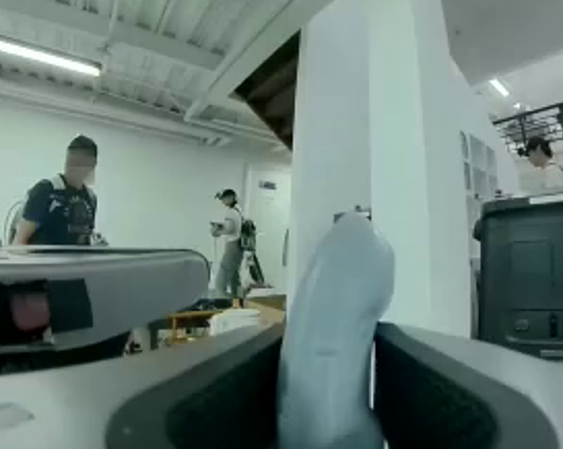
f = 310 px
Q1. The spot at pixel (374, 139) and the point near (328, 353): which is further from the camera?
A1. spot at pixel (374, 139)

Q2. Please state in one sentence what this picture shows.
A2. The picture shows a close view of a smooth, blue-grey, elongated object between dark gripper parts, with an indoor workspace behind it.

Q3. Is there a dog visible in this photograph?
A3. No, there is not.

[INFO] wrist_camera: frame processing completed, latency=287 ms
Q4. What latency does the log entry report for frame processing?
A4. The log entry reports a latency of 287 ms.

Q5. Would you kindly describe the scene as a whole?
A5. The photograph shows an indoor space with pale walls, an exposed ceiling and fluorescent-style lights. A smooth blue-grey form rises in the foreground beside a white pillar, and a large dark case stands on the right. Several people are visible in the background, including some wearing dark caps.

